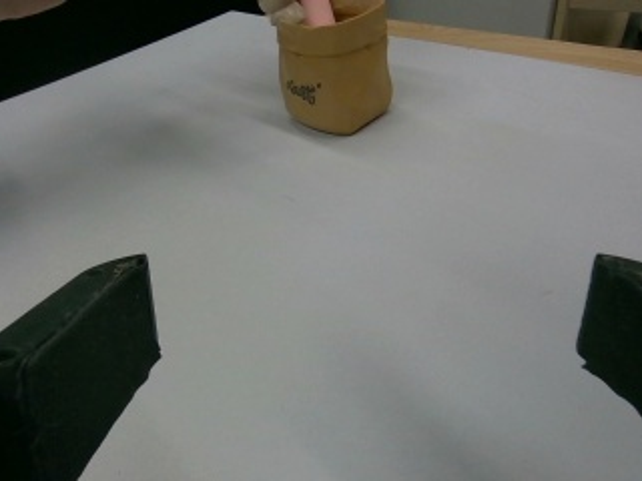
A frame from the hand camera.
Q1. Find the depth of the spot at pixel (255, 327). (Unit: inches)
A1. 7.8 in

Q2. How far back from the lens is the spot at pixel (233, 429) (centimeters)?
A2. 16.4 cm

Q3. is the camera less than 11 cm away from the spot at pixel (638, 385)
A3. Yes

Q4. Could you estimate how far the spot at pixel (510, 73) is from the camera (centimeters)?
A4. 34.8 cm

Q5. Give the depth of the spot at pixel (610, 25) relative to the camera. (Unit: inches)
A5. 59.0 in

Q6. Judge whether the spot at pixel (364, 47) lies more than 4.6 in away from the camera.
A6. Yes

